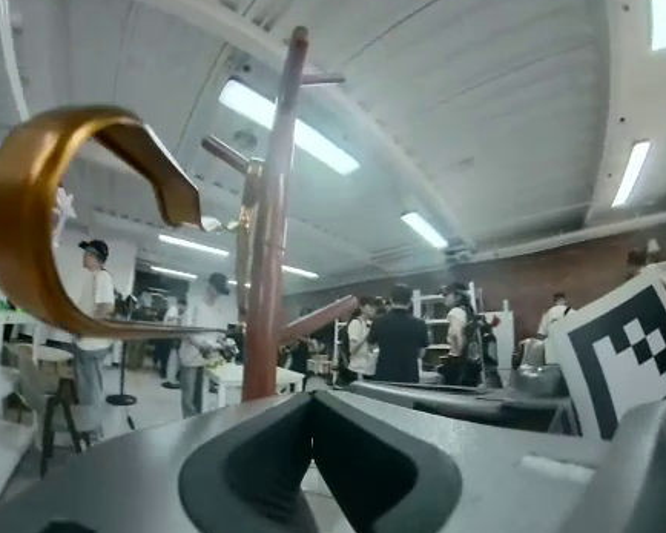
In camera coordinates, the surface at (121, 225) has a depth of 327.7cm.
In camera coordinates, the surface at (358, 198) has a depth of 302.1cm.
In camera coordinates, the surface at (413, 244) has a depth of 433.8cm.
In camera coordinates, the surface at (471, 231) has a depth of 366.7cm.
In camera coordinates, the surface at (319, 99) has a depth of 145.0cm.
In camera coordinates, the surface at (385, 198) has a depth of 297.8cm.
